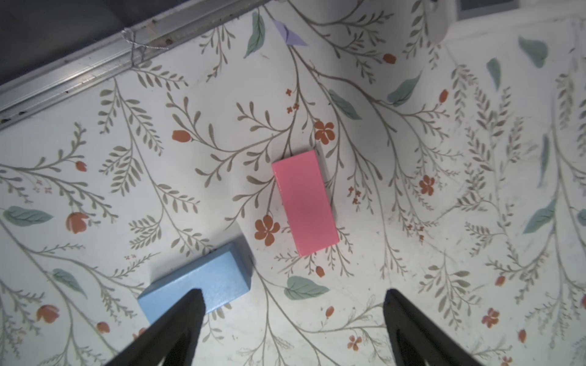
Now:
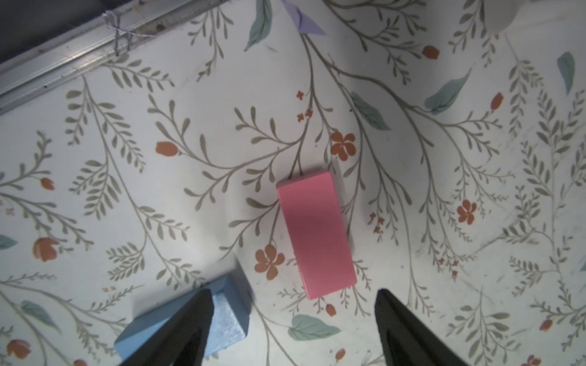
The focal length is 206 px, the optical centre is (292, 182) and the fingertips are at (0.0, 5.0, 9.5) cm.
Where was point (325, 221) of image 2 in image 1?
[312, 194]
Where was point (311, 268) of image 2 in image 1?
[302, 233]
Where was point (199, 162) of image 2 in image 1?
[208, 146]
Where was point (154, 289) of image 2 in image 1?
[169, 256]
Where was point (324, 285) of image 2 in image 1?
[313, 243]
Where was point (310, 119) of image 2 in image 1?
[297, 111]
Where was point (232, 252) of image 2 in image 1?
[235, 222]
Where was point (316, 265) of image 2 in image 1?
[306, 231]
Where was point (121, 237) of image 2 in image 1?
[142, 211]
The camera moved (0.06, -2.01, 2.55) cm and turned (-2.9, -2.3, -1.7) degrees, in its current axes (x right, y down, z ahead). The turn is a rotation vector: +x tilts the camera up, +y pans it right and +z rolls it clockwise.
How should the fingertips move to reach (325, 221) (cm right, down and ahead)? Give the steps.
In image 1: (312, 194)
Lens distortion: small
With the camera's turn undone = (312, 194) rotated by (2.9, 2.3, 1.7) degrees = (320, 184)
Shift in y = 184 - 221 = -37 px
Pixels from centre = 184 - 182 = 2 px
Depth = (focal length * move down - pixels from centre * move ahead) / shift = (206 * (-2.01) - 2 * 2.55) / (-37) = (-414.06 - 5.1) / (-37) = -419.16 / (-37) = 11.3 cm
Right of the camera = (x - centre x) * depth / focal length = (325 - 292) * 11.3 / 206 = 1.8 cm
Down from the camera = (y - centre y) * depth / focal length = (221 - 182) * 11.3 / 206 = 2.1 cm
From the fingertips = (right, down, depth) - fingertips = (1.8, 2.1, 11.3) - (0.0, 5.0, 9.5) = (1.8, -2.9, 1.8) cm
Between the fingers? no
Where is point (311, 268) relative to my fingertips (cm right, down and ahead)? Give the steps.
In image 1: (302, 233)
Lens distortion: small
With the camera's turn undone = (302, 233) rotated by (2.9, 2.3, 1.7) degrees = (309, 223)
Shift in y = 223 - 268 = -45 px
Pixels from centre = 223 - 182 = 41 px
Depth = (focal length * move down - pixels from centre * move ahead) / shift = (206 * (-2.01) - 41 * 2.55) / (-45) = (-414.06 - 104.55) / (-45) = -518.61 / (-45) = 11.5 cm
Right of the camera: about 1.1 cm
Down from the camera: about 4.5 cm
From the fingertips = (right, down, depth) - fingertips = (1.1, 4.5, 11.5) - (0.0, 5.0, 9.5) = (1.1, -0.5, 2.0) cm
Between the fingers? no
